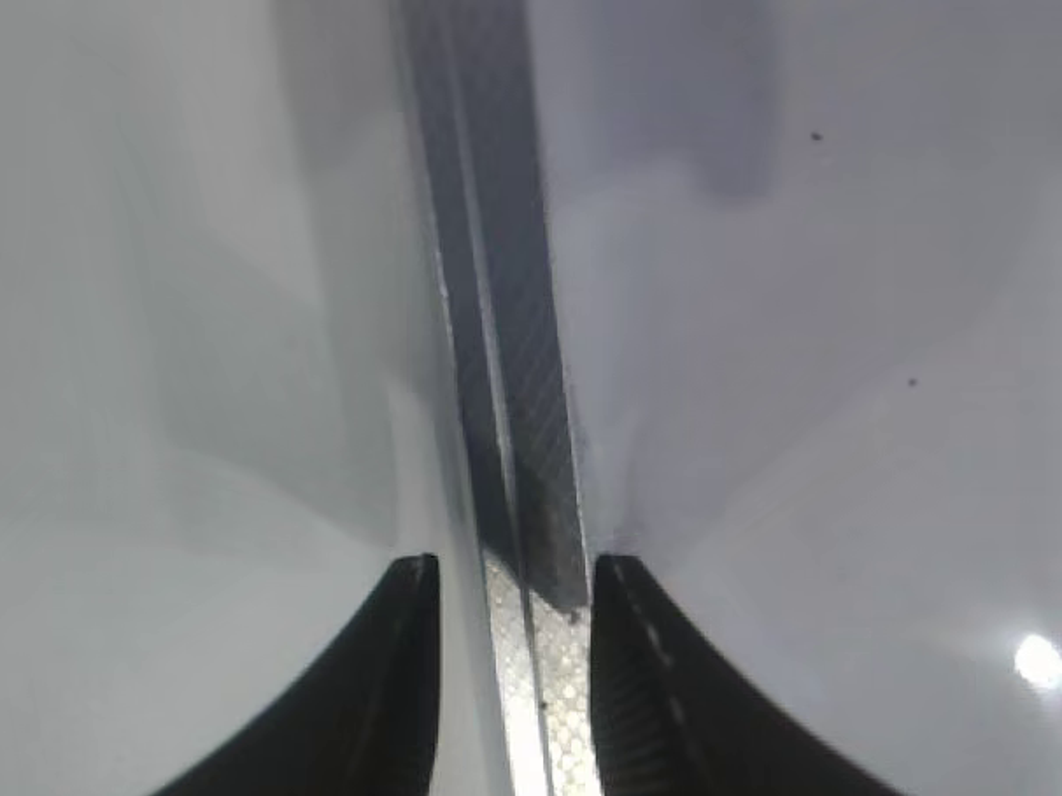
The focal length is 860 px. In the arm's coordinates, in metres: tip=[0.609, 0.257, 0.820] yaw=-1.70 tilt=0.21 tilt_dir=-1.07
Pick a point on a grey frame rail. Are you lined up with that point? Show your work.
Grey frame rail: at (502, 351)
Where the gripper would land: (502, 578)
Error right in the picture ≈ -0.001 m
Error up in the picture ≈ 0.036 m
Picture right, in the arm's axes = (cos(yaw), sin(yaw)) = (cos(-1.70), sin(-1.70)) = (-0.129, -0.992)
Picture up, in the arm's axes = (-sin(yaw), cos(yaw)) = (0.992, -0.129)
Move = error right × picture right + error up × picture up = -0.001 × (-0.129, -0.992) + 0.036 × (0.992, -0.129) = (0.036, -0.004) m
New position = tip + move = (0.609, 0.257) + (0.036, -0.004) = (0.645, 0.253) m
Distance to move = √(0.036² + (-0.004)²) = 0.036 m
Lined up (within 0.02 m)? 0.036 ≥ 0.02, so no
